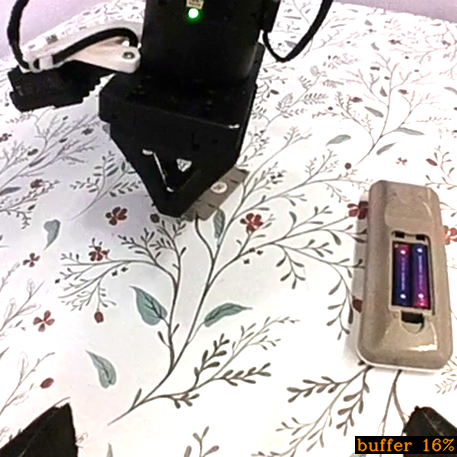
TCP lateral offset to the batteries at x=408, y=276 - Right: 90mm.
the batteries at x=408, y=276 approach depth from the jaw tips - 120mm.
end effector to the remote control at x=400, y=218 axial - 157mm.
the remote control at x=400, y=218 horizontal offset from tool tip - Right: 95mm.
